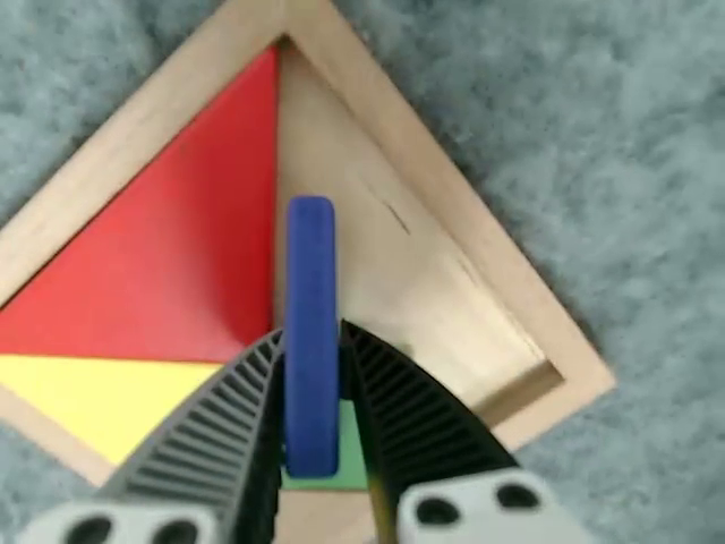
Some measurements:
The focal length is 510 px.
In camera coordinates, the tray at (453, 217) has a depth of 11.1 cm.
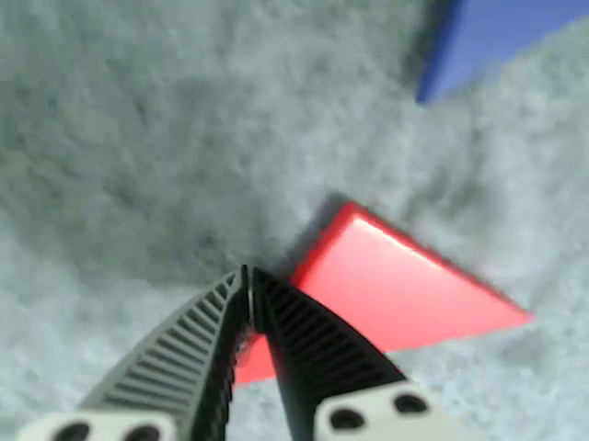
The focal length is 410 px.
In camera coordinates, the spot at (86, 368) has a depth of 13.2 cm.
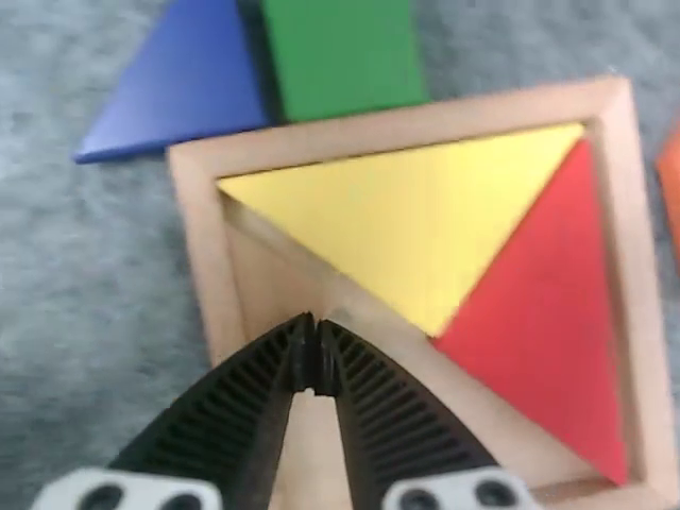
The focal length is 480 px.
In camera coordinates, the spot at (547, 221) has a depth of 13.5 cm.
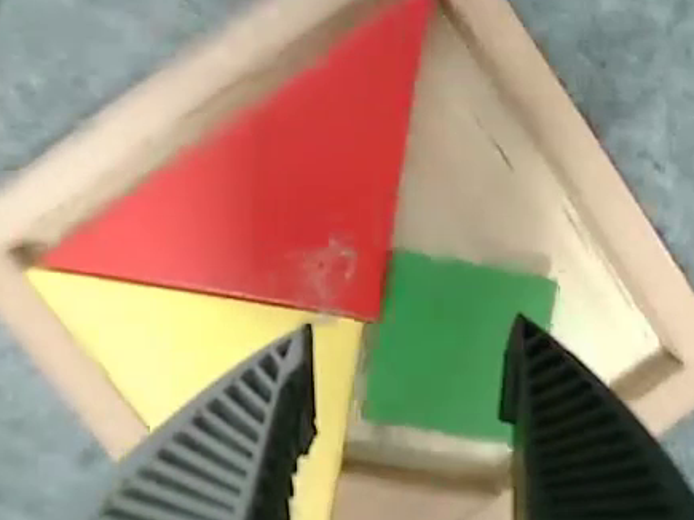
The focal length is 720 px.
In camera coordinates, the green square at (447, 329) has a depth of 15.7 cm.
